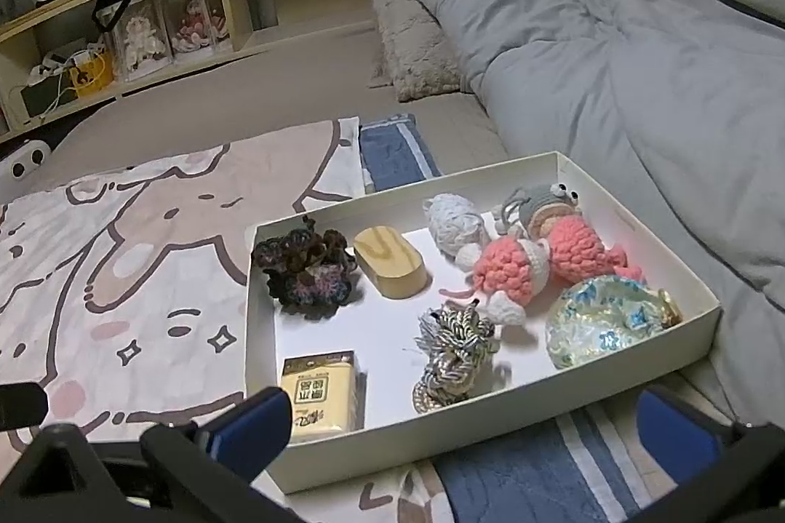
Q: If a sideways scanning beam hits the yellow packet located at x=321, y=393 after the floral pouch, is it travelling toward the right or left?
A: left
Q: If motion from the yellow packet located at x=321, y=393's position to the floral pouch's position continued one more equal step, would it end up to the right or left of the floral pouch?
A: right
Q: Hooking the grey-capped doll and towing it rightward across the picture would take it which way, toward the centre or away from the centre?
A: away from the centre
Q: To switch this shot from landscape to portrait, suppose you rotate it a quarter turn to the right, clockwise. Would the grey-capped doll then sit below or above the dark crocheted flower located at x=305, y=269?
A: below
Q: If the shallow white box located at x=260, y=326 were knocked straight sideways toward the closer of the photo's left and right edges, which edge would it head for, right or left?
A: left
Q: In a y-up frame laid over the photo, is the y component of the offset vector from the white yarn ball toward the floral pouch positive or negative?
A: negative
